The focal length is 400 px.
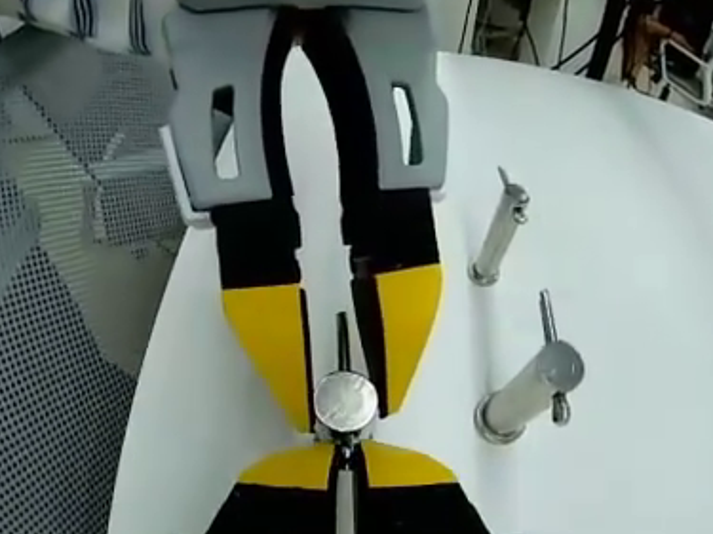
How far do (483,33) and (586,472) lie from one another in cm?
254.8

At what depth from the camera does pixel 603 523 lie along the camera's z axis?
0.455 feet

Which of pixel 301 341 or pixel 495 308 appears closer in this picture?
pixel 301 341

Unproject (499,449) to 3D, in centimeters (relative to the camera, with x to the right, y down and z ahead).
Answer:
(6.7, 8.4, 16.6)

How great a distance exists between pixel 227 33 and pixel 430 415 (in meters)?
0.17

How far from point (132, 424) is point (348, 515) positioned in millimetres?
110

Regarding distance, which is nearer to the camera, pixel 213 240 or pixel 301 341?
pixel 301 341

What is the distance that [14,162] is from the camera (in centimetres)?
16.8

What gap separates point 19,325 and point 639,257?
0.40m

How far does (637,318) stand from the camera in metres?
0.21

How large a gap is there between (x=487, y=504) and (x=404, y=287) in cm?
11.4

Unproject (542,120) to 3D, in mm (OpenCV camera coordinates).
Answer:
(180, -138, 339)

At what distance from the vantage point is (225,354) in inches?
7.46

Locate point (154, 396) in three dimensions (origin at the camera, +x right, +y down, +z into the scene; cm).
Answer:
(-9.7, 6.4, 17.2)

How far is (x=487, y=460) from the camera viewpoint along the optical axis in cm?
16.2

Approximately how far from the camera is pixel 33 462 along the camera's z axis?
141 mm

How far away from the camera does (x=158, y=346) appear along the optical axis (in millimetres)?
189

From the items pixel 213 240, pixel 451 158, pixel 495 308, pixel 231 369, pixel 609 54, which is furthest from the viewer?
pixel 609 54

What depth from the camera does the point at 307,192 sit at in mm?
261

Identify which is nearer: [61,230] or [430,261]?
[430,261]

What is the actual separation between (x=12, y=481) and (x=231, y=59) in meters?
0.22

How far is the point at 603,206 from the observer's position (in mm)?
271

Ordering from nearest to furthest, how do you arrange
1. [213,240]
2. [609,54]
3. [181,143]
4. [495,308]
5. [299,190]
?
[181,143] → [495,308] → [213,240] → [299,190] → [609,54]
